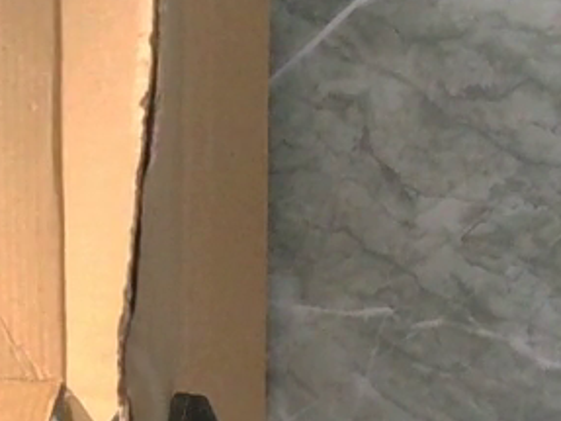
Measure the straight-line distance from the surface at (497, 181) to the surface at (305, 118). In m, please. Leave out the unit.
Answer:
0.064
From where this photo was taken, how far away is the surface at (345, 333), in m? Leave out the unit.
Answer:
0.240
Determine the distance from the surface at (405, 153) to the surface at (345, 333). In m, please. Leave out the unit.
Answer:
0.052
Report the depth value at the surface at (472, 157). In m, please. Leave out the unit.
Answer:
0.228
